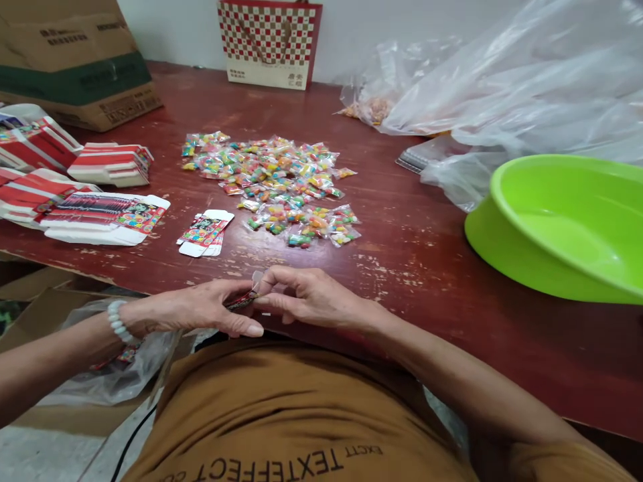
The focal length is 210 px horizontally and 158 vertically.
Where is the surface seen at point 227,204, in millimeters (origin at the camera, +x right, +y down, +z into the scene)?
(-200, -102, 417)

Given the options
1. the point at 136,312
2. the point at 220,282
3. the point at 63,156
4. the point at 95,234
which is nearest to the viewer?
the point at 136,312

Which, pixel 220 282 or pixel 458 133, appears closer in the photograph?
pixel 220 282

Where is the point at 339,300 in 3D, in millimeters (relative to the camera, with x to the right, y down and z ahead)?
(15, 79, 223)

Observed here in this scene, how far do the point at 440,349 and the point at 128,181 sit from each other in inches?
24.51

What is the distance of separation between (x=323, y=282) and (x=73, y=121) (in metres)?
0.86

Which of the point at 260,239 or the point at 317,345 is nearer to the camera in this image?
the point at 317,345

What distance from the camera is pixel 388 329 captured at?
0.22 metres

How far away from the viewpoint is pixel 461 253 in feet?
1.51

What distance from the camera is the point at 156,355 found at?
0.56 meters

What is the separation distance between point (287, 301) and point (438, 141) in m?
0.70

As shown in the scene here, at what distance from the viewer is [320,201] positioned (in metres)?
0.47

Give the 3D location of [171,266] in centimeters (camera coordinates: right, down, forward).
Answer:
(-25.5, 5.8, 31.8)

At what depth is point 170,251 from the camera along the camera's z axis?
1.089 ft

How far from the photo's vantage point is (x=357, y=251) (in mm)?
411

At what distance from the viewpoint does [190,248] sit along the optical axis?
0.34m

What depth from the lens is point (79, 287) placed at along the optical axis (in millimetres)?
717

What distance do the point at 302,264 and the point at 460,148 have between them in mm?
620

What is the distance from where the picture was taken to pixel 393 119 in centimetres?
55.7

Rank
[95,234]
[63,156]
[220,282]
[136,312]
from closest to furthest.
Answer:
[136,312], [220,282], [95,234], [63,156]

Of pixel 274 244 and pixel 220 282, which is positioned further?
pixel 274 244

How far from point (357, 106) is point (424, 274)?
28.84 inches

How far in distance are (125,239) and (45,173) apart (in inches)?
9.67
